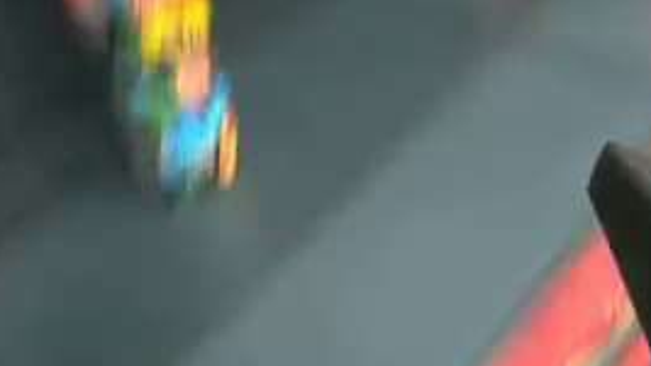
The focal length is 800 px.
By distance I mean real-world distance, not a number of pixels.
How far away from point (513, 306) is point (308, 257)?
0.115 metres

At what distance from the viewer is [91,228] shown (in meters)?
0.477

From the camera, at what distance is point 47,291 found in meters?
0.446

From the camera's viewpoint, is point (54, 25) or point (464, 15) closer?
point (54, 25)

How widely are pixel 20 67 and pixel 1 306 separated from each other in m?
0.142

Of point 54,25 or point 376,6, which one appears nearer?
point 54,25

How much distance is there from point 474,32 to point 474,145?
11.1cm

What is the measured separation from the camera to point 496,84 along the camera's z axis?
0.565 metres

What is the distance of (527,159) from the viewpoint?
51.9cm

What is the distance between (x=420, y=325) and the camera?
43.7 cm

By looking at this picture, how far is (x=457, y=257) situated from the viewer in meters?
0.467

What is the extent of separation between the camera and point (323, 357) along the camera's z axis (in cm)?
42.2

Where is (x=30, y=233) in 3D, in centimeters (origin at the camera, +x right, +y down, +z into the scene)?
(-18.1, 3.1, 47.3)

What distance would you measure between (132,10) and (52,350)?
0.189m

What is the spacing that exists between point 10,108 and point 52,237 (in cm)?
8.4

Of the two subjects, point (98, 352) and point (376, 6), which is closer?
point (98, 352)

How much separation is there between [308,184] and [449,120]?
107 mm

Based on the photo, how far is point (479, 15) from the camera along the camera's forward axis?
61.1 cm

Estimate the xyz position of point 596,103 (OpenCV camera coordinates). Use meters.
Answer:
(0.175, -0.051, 0.554)

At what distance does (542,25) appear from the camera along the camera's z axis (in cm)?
60.6

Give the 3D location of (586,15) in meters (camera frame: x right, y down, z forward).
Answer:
(0.186, -0.120, 0.613)
